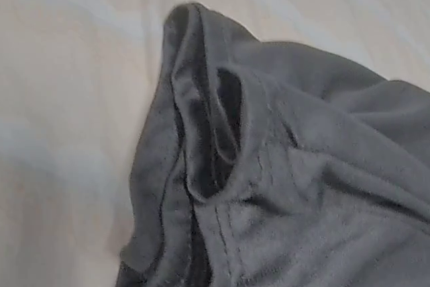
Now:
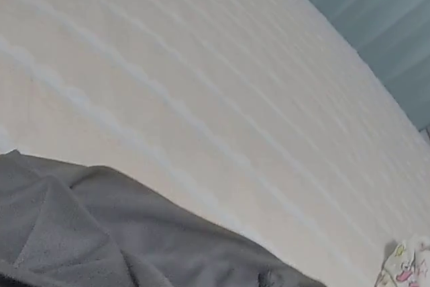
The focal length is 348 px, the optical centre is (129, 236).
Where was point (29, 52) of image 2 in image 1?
[381, 5]
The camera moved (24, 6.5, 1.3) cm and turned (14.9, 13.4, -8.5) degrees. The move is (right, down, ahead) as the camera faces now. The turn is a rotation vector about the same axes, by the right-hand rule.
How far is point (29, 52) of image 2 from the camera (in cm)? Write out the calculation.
Same point in image 1: (381, 5)
Lens distortion: too large to triangulate
Depth ≈ 26.3 cm
